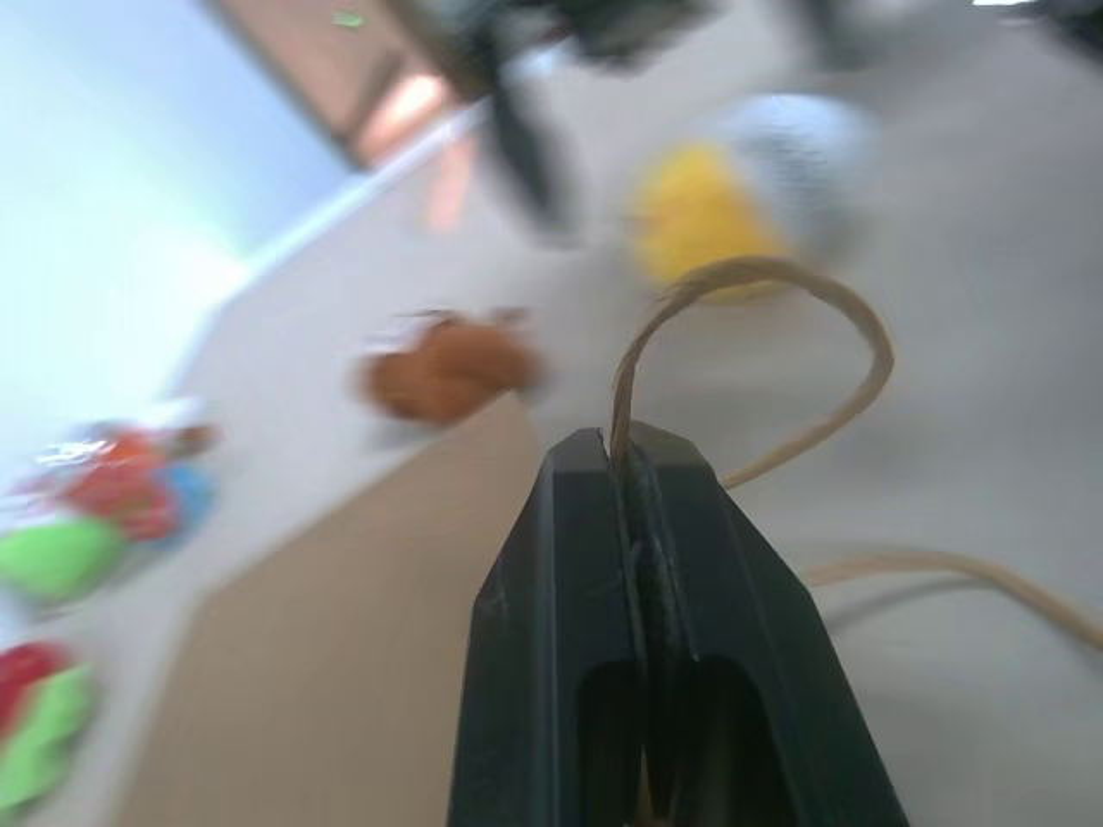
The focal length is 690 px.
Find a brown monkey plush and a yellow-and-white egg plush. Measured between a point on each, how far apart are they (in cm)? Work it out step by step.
Brown monkey plush: at (445, 362), depth ≈ 32.7 cm
Yellow-and-white egg plush: at (764, 181), depth ≈ 24.6 cm
Gap across the image ≈ 14.0 cm
Depth gap = 32.7 − 24.6 = 8.1 cm
Distance = √(gap across the image² + depth gap²) = √(14.0² + 8.1²) = 16.2 cm
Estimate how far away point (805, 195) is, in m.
0.25
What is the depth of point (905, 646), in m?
0.17
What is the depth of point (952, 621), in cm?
16.3
